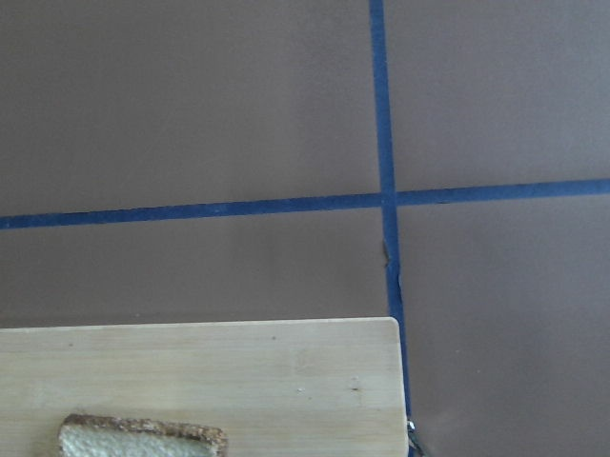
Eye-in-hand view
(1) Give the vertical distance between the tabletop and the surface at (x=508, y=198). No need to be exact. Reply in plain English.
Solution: Its height is 0.00 m.
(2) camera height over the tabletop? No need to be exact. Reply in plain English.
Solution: It's 0.31 m up.
